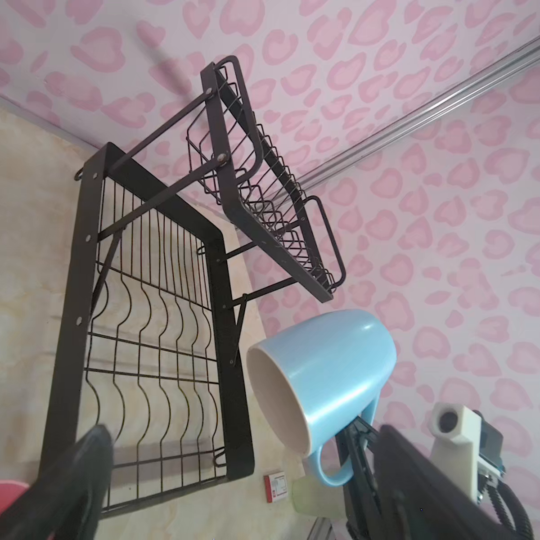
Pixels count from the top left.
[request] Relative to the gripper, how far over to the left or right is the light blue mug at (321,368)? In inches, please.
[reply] 2.3 inches to the right, approximately.
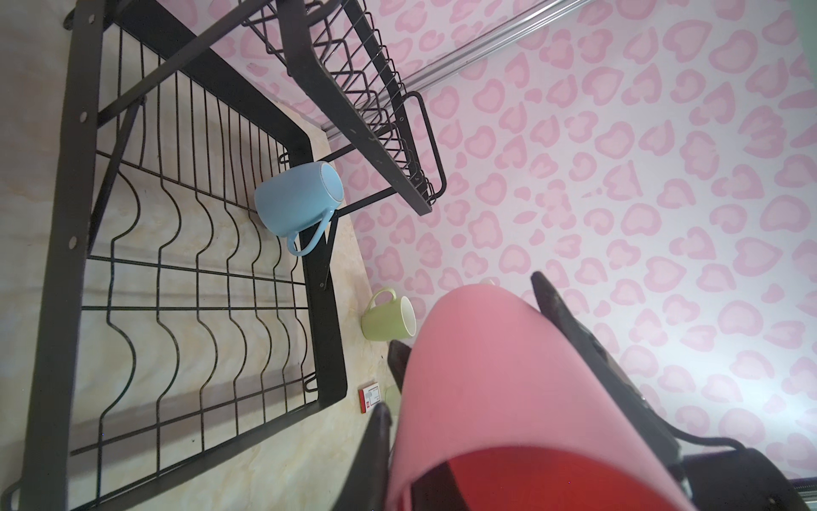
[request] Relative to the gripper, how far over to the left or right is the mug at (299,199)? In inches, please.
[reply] 5.2 inches to the left, approximately.
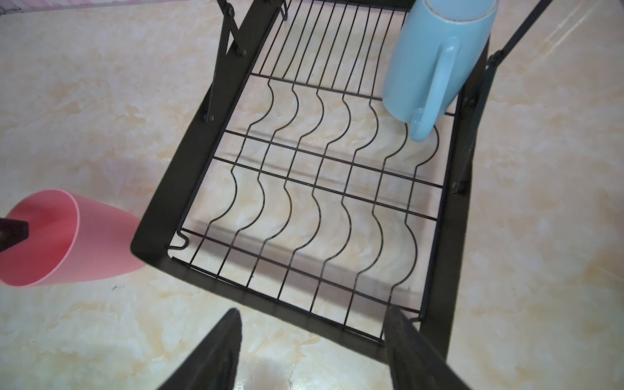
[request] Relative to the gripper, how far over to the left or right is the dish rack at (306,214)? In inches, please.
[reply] 0.2 inches to the left, approximately.
